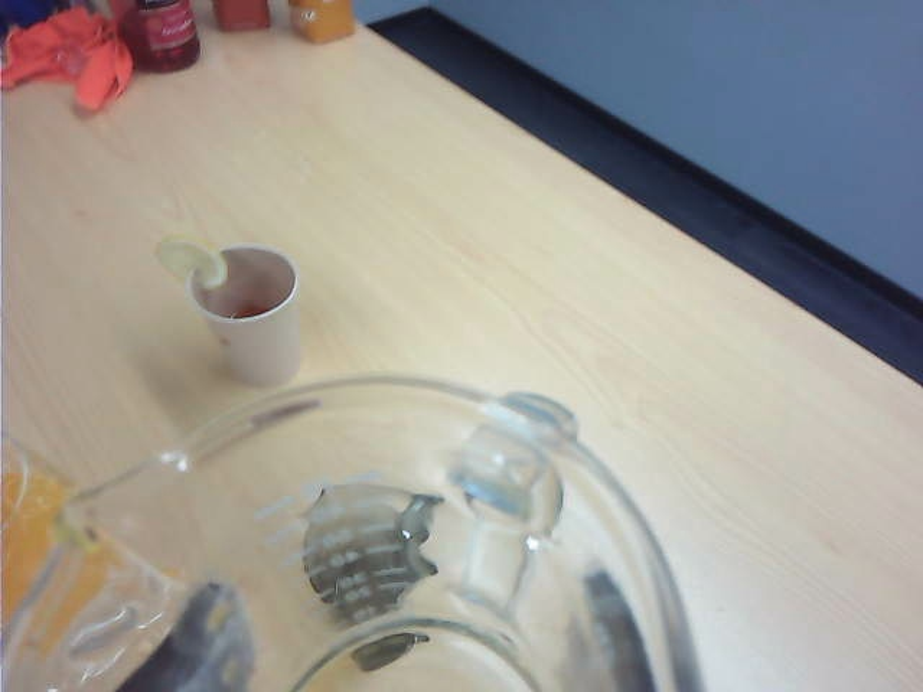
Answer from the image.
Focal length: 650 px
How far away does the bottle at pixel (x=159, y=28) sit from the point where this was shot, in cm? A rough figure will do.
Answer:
76cm
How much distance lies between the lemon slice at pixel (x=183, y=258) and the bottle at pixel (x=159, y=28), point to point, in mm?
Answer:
461mm
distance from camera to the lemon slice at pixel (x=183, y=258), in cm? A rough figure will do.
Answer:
46cm
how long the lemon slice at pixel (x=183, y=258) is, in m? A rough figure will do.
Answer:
0.05m
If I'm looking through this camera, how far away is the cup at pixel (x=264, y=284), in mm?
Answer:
503mm
